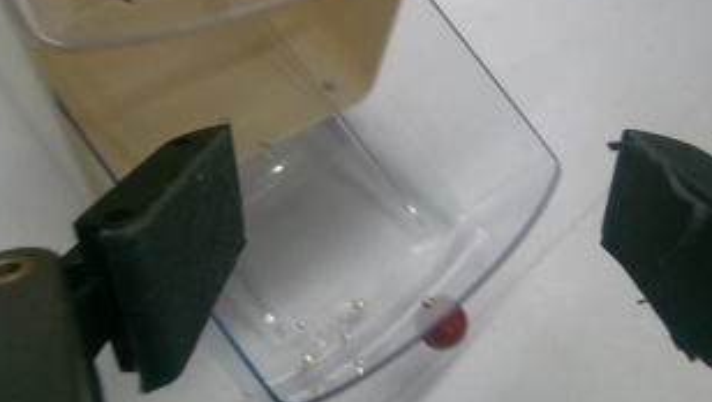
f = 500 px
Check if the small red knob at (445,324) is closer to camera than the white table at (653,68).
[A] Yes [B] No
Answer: A
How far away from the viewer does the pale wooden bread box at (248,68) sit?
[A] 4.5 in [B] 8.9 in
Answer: B
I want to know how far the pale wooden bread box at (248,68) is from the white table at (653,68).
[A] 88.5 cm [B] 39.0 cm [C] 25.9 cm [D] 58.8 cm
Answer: C
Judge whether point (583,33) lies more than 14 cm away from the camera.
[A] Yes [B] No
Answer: A
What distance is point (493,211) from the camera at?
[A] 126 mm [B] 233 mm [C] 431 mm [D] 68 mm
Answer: B
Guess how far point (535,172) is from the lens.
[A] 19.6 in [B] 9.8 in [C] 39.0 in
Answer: B
